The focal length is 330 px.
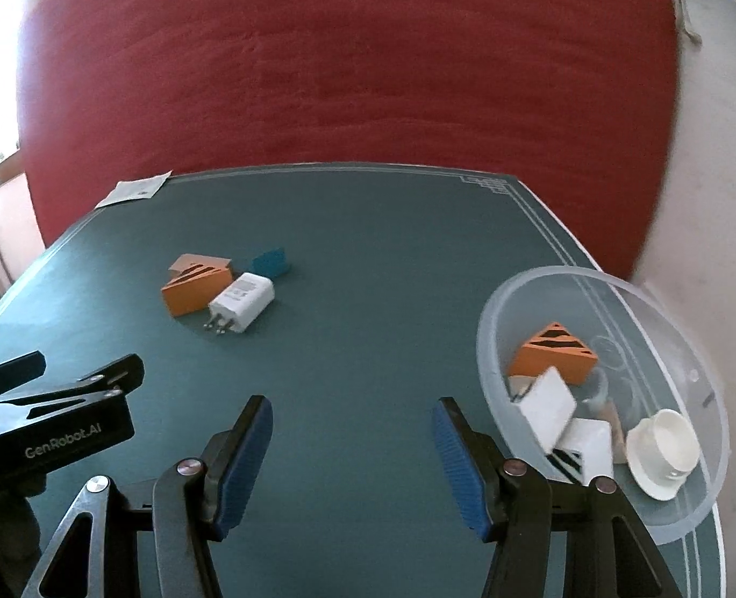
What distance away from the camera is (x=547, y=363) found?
0.182 meters

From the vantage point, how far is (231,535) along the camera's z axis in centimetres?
12.1

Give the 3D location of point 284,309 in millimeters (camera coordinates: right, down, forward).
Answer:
(-63, 8, 245)

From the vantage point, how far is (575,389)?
18.8 centimetres

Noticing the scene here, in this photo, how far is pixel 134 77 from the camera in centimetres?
41.7

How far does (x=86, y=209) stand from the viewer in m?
0.557

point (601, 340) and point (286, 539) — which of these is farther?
point (601, 340)

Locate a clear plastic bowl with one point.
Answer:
(489, 327)

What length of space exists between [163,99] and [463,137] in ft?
1.891

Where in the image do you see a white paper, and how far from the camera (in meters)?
(137, 191), 0.461 meters

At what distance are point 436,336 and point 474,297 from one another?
59 millimetres

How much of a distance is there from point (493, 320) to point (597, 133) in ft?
2.106

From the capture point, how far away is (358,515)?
0.445 feet

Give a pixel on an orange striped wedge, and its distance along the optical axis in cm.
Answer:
(195,286), 22.8 cm

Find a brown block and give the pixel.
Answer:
(190, 260)

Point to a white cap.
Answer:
(663, 446)

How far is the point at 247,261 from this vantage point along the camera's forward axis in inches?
11.63

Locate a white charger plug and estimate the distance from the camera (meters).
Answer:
(242, 302), 0.218 meters

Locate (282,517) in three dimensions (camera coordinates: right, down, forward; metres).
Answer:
(-0.041, 0.106, 0.132)

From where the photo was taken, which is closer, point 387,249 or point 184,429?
point 184,429

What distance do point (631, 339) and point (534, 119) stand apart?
0.490 m

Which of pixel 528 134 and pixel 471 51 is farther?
pixel 528 134

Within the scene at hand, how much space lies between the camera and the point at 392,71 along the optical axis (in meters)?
0.475
